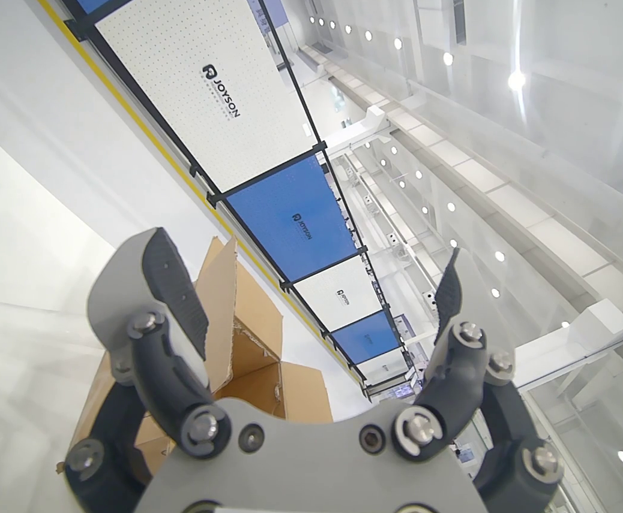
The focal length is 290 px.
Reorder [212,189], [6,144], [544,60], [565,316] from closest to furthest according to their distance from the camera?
[6,144], [212,189], [544,60], [565,316]

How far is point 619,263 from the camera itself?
5.63m

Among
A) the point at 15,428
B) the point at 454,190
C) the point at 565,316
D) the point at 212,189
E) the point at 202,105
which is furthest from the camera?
the point at 454,190

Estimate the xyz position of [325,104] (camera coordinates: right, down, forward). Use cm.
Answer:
(51.6, -553.5, 1002.2)

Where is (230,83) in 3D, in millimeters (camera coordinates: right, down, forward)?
(-602, -1289, 2023)

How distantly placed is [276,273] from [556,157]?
6.82 m

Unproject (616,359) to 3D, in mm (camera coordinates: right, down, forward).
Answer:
(6177, 2122, 5426)

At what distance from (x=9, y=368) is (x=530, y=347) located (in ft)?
25.87

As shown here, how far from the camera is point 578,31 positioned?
4.40 meters

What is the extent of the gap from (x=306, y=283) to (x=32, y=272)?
3.31 metres

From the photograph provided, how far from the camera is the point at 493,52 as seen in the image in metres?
5.96

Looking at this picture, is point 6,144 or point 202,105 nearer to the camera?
point 6,144

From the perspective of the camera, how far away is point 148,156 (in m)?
1.93

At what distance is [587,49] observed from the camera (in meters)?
4.44

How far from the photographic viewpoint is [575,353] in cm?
565.6

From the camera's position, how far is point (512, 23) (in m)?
5.28

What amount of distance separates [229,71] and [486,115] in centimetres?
757.2

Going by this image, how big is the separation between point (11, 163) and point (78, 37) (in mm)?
2064

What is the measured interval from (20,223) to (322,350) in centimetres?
411.6

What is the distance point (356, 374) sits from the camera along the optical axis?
5751 mm

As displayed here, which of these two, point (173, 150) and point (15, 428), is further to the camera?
point (173, 150)

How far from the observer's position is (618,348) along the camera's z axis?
5.32 meters

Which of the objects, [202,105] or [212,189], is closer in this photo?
[202,105]
